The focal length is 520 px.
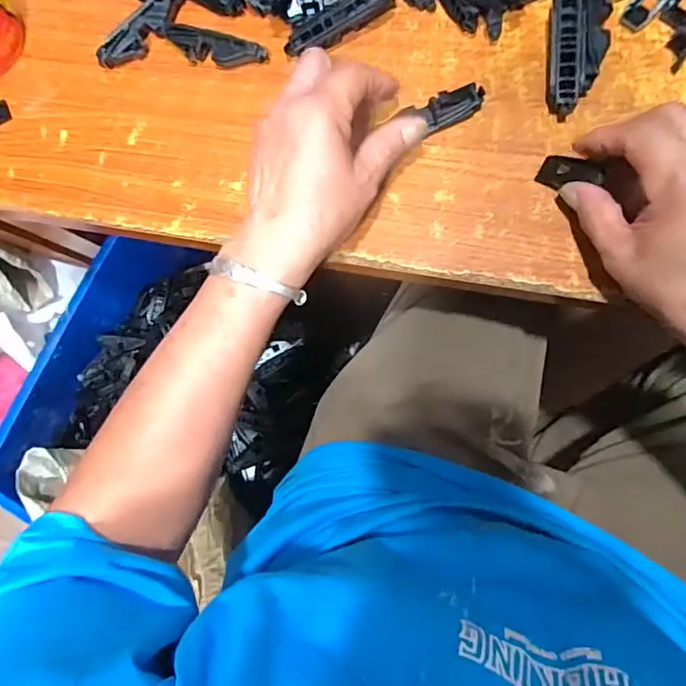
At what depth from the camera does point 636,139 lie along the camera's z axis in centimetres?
26.7

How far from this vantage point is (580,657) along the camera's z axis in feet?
0.806

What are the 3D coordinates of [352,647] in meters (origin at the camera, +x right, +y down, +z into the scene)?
(0.004, 0.132, 0.230)

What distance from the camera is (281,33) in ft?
1.239

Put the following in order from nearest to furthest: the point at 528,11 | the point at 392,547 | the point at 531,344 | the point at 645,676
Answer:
the point at 645,676
the point at 392,547
the point at 528,11
the point at 531,344

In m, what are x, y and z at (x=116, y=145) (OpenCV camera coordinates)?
(-0.172, -0.150, 0.388)

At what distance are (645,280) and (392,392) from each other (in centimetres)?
21.0

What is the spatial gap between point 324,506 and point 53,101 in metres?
0.380

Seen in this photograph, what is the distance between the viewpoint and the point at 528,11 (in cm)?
35.2

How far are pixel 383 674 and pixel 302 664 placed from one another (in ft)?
0.118

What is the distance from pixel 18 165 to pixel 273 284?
10.31 inches

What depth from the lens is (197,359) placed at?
0.972ft

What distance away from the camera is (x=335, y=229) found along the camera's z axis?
29.9 cm

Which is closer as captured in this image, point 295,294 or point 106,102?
point 295,294

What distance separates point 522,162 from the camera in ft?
1.124

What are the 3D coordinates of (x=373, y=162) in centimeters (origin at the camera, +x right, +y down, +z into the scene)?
(1.9, -10.8, 31.0)

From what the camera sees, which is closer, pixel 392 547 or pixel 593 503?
pixel 392 547

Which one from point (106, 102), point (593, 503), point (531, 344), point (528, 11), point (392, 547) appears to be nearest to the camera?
point (392, 547)

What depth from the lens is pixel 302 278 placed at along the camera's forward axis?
0.302 meters

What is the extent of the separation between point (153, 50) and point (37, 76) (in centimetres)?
9.8

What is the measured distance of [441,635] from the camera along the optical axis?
0.246 m

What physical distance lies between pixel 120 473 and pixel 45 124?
0.286 metres

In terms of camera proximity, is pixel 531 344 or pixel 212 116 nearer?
pixel 212 116
